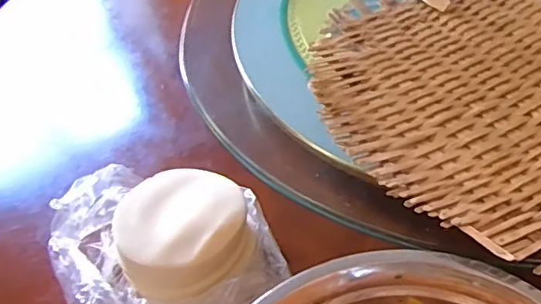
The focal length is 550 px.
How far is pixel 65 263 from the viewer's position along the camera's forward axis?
1.420ft

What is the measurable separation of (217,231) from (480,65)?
11.29 inches

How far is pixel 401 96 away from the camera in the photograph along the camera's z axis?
0.453 meters

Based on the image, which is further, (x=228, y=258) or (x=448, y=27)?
(x=448, y=27)

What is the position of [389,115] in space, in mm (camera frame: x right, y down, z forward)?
(96, -29, 432)

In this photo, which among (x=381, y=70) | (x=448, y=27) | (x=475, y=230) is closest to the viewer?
(x=475, y=230)

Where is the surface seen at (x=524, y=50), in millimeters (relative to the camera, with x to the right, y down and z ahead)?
(239, -96, 495)

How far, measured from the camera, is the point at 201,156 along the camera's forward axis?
1.728ft

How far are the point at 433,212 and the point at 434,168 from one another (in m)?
0.055

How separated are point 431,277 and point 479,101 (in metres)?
0.182

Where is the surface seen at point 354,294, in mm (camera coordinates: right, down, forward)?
(54, 91, 340)

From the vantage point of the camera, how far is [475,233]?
31.6 cm

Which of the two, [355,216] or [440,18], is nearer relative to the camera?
[355,216]

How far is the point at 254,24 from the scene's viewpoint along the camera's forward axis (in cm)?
59.3

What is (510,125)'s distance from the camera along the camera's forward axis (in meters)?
0.422

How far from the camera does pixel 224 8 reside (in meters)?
0.618

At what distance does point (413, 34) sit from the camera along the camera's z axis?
528mm

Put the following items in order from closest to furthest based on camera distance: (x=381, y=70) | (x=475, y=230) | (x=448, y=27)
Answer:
(x=475, y=230), (x=381, y=70), (x=448, y=27)

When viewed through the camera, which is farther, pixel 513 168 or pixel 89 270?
pixel 89 270

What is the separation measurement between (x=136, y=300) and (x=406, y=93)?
10.49 inches

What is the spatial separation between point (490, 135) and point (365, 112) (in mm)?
100

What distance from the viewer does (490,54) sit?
49.5 centimetres

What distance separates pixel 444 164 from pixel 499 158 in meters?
0.045
